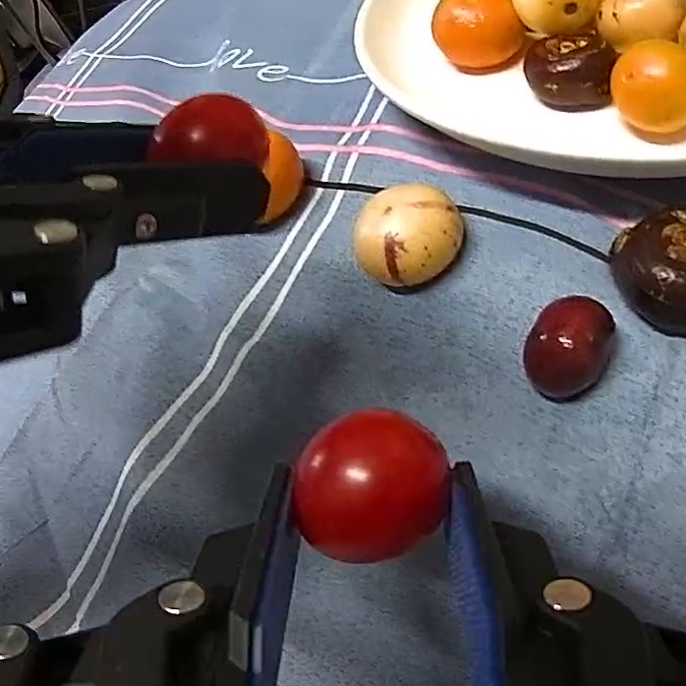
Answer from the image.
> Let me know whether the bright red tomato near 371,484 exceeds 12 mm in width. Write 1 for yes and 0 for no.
1
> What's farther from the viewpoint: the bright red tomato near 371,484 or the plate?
the plate
